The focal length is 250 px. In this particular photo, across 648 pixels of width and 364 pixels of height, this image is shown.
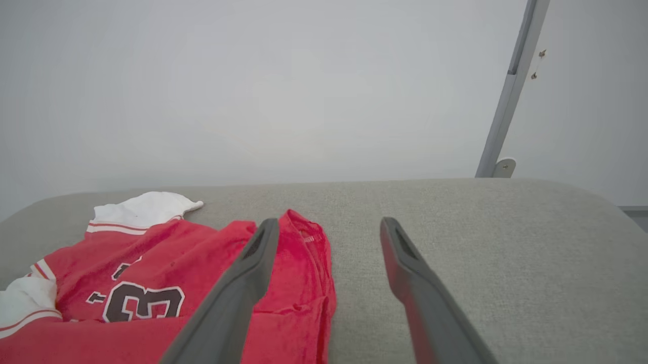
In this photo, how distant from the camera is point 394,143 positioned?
1.639 feet

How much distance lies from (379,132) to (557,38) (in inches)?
13.07

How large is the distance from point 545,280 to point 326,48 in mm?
413

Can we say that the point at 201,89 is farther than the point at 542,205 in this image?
Yes

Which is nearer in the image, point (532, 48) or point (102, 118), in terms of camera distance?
point (532, 48)

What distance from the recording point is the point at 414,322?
0.230 ft

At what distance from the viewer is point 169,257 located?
278mm

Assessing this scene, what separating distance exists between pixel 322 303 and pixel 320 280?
0.079 ft

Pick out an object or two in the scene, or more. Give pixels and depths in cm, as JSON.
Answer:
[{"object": "pale wall", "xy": [253, 91], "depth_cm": 45.7}]

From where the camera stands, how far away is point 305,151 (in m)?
0.527

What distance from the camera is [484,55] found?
39.2 centimetres

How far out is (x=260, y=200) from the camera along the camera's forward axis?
37.9cm

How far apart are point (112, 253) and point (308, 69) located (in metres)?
0.390

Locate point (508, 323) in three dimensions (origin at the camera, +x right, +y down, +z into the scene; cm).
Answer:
(16.1, 12.3, 21.1)

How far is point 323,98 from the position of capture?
17.96 inches

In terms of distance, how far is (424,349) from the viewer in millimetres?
63

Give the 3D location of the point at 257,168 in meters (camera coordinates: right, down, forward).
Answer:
(-0.147, -0.030, 0.563)

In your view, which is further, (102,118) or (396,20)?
(102,118)
